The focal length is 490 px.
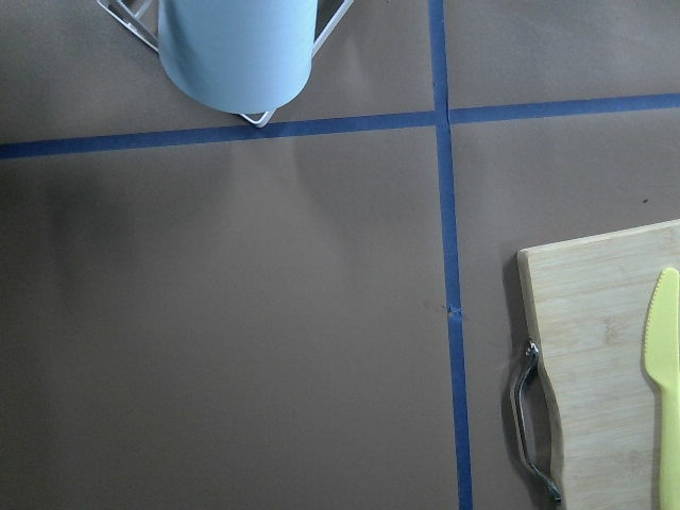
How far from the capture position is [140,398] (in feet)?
1.10

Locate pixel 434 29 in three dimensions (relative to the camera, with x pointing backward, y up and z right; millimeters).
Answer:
(-328, 152, 62)

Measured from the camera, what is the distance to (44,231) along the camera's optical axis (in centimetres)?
32.7

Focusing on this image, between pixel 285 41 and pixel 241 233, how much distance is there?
151mm

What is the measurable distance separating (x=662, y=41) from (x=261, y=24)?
11.35 inches

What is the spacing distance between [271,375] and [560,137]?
9.97 inches

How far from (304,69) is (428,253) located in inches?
6.05

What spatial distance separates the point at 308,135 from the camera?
0.33 metres

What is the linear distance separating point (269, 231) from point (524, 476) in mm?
245

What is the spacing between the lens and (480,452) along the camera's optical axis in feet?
1.12

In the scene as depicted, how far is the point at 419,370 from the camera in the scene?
0.34 m

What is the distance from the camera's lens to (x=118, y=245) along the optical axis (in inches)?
12.96

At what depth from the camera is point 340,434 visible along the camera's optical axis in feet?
1.11

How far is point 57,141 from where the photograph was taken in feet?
1.07

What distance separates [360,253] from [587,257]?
14.9 centimetres

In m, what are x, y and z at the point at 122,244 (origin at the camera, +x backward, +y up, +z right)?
(-0.329, 0.009, -0.145)

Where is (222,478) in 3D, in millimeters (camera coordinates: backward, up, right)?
(-339, -151, -81)

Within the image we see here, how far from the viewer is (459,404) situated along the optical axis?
341mm
